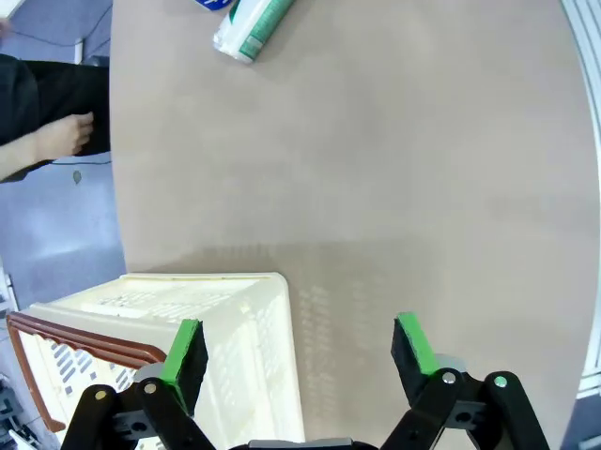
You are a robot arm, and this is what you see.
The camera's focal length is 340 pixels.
Input: Looking at this photo, what's the depth of the green can @ (254, 26)?
(1) 298 mm
(2) 505 mm
(3) 858 mm
(4) 1458 mm
Output: 1
Input: From this vantage point, how far off is the surface at (331, 341)?
(1) 184 mm
(2) 724 mm
(3) 93 mm
(4) 365 mm
Output: 4
Input: How far into the scene is the surface at (326, 239), counting from the camera?
(1) 212 mm
(2) 351 mm
Output: 2
Input: please estimate depth for the surface at (463, 252)
(1) 95 mm
(2) 309 mm
(3) 141 mm
(4) 209 mm
Output: 2
Input: Please report the distance between the lens and the surface at (387, 390).
(1) 105 mm
(2) 192 mm
(3) 57 mm
(4) 353 mm
Output: 4
Input: Is the surface at (350, 295) nearer to the camera than the surface at (146, 224), or the other way round?
(1) the surface at (350, 295)
(2) the surface at (146, 224)
Output: 1
Input: If you measured straight from the green can @ (254, 26) to the surface at (326, 239) with a ruler, what would you get?
(1) 232 mm
(2) 77 mm
(3) 133 mm
Output: 1
Input: Distance between the surface at (387, 390) and the surface at (350, 295) please
(1) 28 mm
(2) 59 mm
(3) 124 mm
Output: 3
